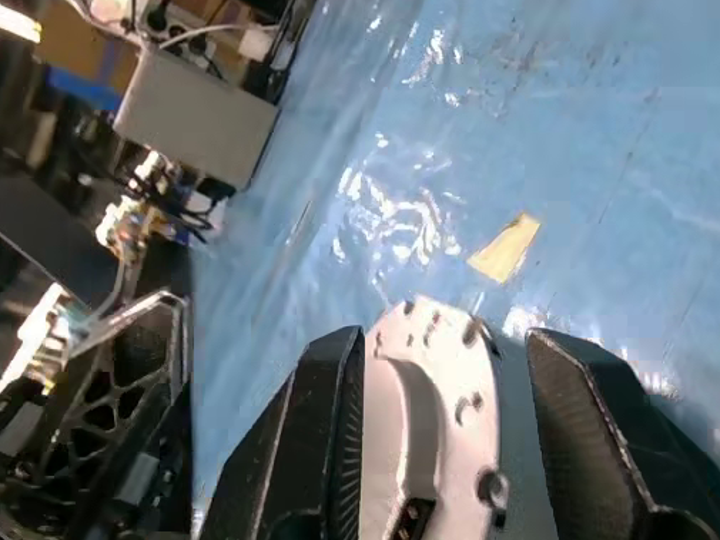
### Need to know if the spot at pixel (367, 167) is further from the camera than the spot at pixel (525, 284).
Yes

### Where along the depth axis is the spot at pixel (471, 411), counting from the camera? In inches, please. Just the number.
4.2

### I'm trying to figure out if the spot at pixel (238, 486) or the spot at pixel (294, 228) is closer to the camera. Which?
spot at pixel (238, 486)

